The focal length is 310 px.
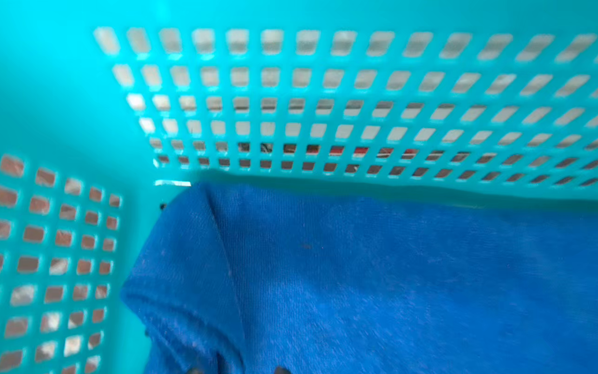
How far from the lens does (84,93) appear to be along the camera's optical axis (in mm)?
100

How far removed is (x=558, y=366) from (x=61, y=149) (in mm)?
229

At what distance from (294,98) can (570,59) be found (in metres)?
0.077

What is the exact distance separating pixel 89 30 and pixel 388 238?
0.147m

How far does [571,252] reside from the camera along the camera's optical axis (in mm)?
170

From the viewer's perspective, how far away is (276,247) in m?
0.156

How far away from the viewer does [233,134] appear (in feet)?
0.423

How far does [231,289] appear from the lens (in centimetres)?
13.5

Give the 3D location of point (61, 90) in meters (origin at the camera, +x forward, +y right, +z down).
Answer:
(0.097, -0.083, -0.032)

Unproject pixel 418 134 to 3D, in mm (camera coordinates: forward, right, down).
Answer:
(139, 45, -19)

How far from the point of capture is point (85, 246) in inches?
5.19

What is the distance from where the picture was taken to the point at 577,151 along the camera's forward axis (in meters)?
0.151

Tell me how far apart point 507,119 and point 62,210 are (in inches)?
7.08

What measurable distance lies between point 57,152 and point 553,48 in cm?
16.4

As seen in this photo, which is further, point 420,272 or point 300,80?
point 420,272

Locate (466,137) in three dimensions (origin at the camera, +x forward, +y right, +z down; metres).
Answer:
(0.140, 0.062, -0.017)

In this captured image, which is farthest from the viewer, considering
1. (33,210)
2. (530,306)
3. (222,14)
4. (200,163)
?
(530,306)

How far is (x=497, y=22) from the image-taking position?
93 millimetres

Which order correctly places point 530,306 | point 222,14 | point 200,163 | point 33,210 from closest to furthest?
point 222,14, point 33,210, point 200,163, point 530,306

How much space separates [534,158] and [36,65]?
0.191 m

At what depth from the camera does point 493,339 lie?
0.162 meters

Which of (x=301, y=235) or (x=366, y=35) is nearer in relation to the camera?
(x=366, y=35)
